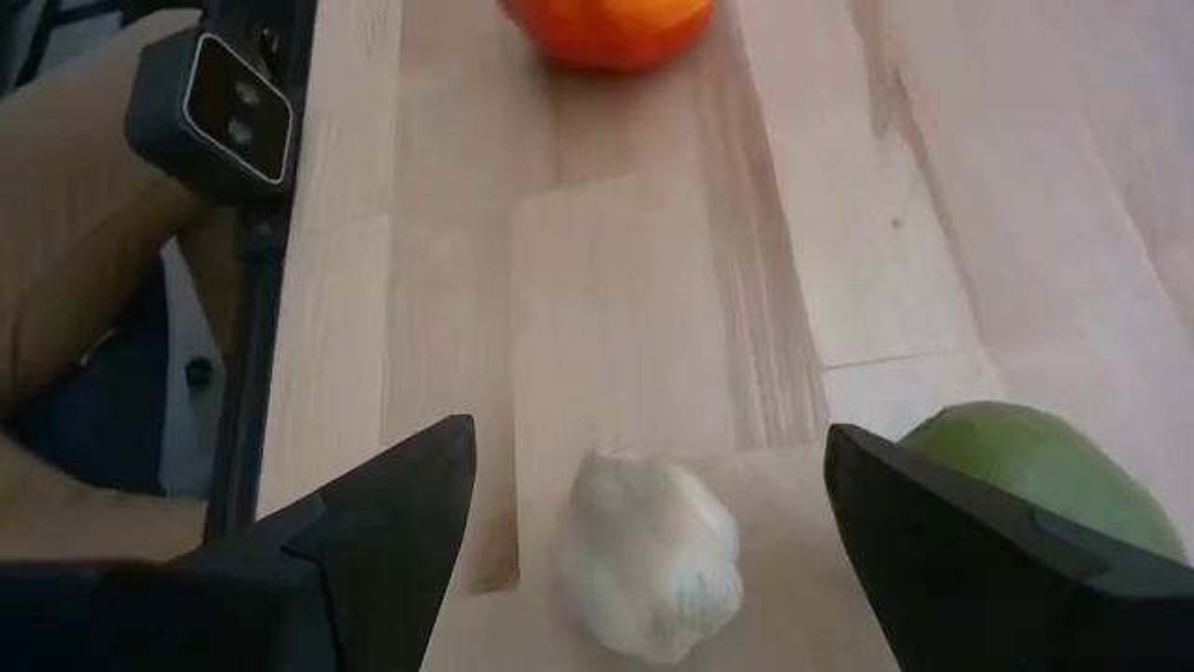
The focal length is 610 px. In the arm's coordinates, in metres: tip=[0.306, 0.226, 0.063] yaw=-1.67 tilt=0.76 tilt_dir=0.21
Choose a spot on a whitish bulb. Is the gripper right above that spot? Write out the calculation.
Whitish bulb: pixel (650, 553)
Spot straight below the gripper: (693, 475)
Gap right in the picture ≈ -0.010 m
Gap up in the picture ≈ -0.018 m
Picture right, in the arm's axes = (cos(yaw), sin(yaw)) = (cos(-1.67), sin(-1.67)) = (-0.099, -0.995)
Picture up, in the arm's axes = (-sin(yaw), cos(yaw)) = (0.995, -0.099)
Move = gap right × picture right + gap up × picture up = -0.010 × (-0.099, -0.995) + (-0.018) × (0.995, -0.099) = (-0.017, 0.012) m
Target = tip + move = (0.306, 0.226) + (-0.017, 0.012) = (0.289, 0.238) m
Length of the move = √((-0.017)² + 0.012²) = 0.021 m
Lined up (within 0.02 m)? 0.021 ≥ 0.02, so no
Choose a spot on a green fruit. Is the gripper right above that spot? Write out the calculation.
Green fruit: pixel (1040, 480)
Spot straight below the gripper: (693, 475)
Gap right in the picture ≈ 0.070 m
Gap up in the picture ≈ -0.004 m
Picture right, in the arm's axes = (cos(yaw), sin(yaw)) = (cos(-1.67), sin(-1.67)) = (-0.099, -0.995)
Picture up, in the arm's axes = (-sin(yaw), cos(yaw)) = (0.995, -0.099)
Move = gap right × picture right + gap up × picture up = 0.070 × (-0.099, -0.995) + (-0.004) × (0.995, -0.099) = (-0.011, -0.069) m
Target = tip + move = (0.306, 0.226) + (-0.011, -0.069) = (0.295, 0.157) m
Length of the move = √((-0.011)² + (-0.069)²) = 0.070 m
Lined up (within 0.02 m)? 0.070 ≥ 0.02, so no
